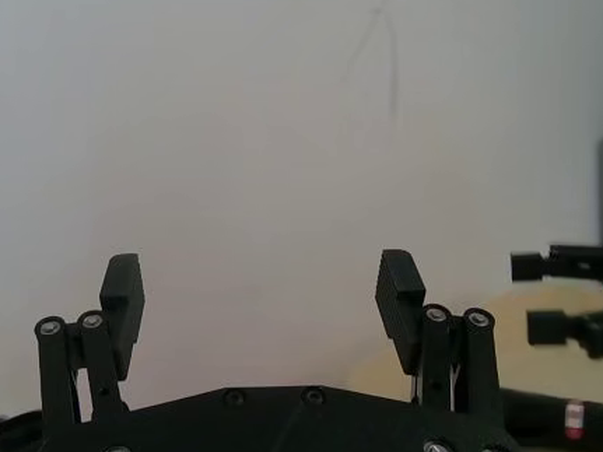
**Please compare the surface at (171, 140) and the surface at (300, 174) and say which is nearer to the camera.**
surface at (171, 140)

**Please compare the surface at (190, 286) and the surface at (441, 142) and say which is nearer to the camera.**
surface at (190, 286)

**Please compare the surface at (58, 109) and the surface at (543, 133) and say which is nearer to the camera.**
surface at (58, 109)

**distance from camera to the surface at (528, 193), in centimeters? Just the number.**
73

